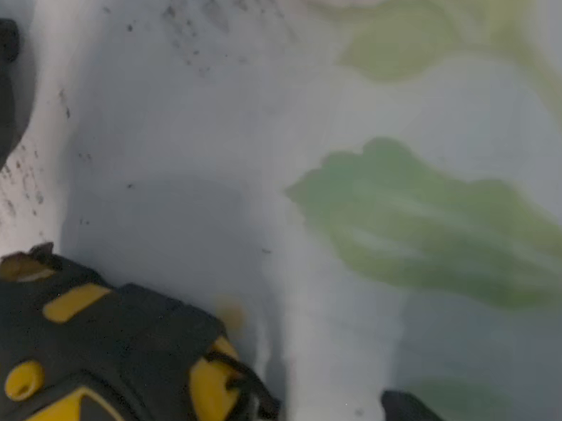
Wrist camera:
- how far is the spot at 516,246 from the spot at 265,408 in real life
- 5.9 centimeters
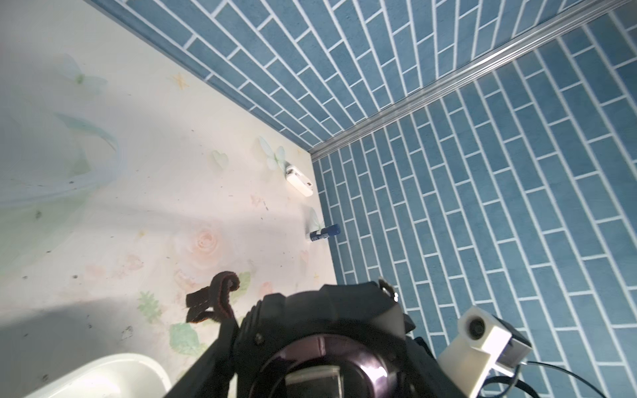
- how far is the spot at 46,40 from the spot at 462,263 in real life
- 81.0 centimeters
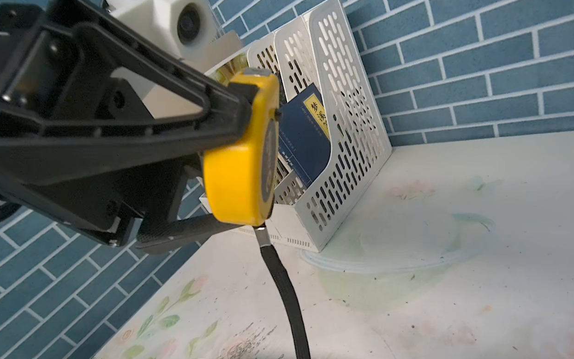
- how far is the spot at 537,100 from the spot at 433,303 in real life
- 34.3 centimeters
